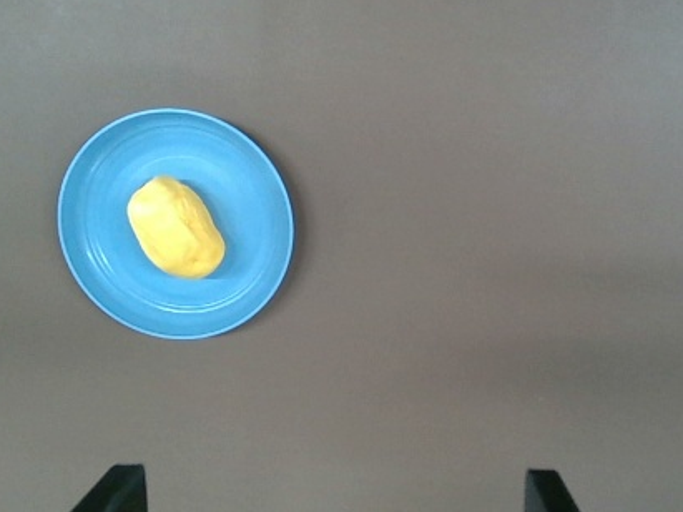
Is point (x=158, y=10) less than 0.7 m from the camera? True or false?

true

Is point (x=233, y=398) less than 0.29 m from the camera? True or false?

false

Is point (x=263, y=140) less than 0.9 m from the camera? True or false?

true

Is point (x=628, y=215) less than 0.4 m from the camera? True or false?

false

